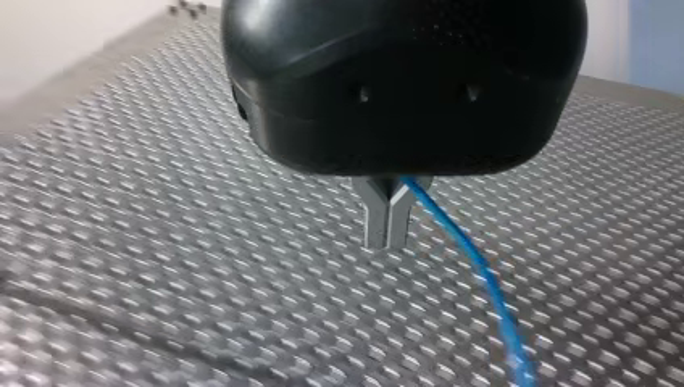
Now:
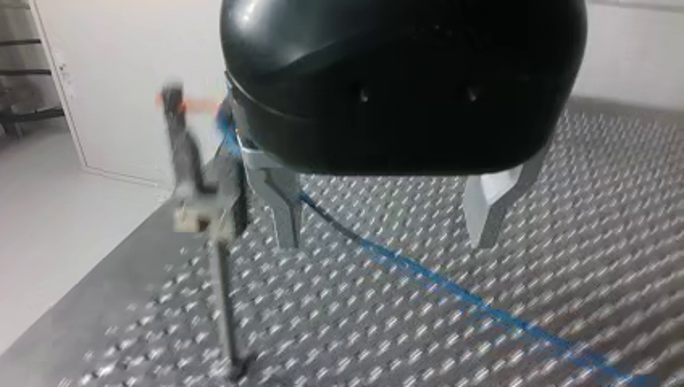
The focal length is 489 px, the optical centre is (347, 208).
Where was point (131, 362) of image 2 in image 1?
out of view
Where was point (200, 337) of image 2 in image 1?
out of view
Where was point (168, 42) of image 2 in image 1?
out of view
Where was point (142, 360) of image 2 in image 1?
out of view
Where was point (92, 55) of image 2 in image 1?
out of view
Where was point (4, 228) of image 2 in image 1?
out of view
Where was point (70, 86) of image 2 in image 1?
out of view
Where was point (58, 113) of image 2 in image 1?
out of view
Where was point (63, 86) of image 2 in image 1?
out of view
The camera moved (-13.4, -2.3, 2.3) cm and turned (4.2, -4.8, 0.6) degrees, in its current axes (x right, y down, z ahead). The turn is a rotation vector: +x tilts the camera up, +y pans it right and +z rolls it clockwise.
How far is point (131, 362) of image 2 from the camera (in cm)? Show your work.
Same point in image 1: out of view, so can't triangulate
Depth by eye ≈ 29.3 cm
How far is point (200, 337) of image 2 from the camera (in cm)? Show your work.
Same point in image 1: out of view, so can't triangulate
Depth by eye ≈ 30.9 cm
